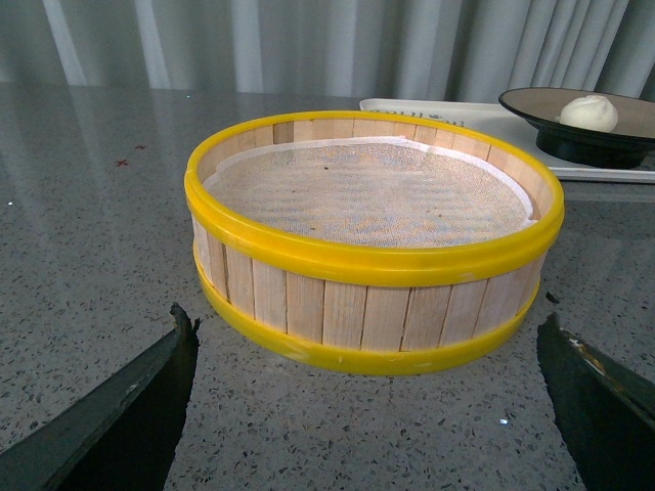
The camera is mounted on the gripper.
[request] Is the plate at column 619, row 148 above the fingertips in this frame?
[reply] yes
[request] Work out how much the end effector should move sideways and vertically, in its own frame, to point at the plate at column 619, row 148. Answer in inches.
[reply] 11.6in to the right and 1.9in down
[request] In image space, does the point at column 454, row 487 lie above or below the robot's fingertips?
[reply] below
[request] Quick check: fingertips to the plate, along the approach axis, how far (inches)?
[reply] 13.3in
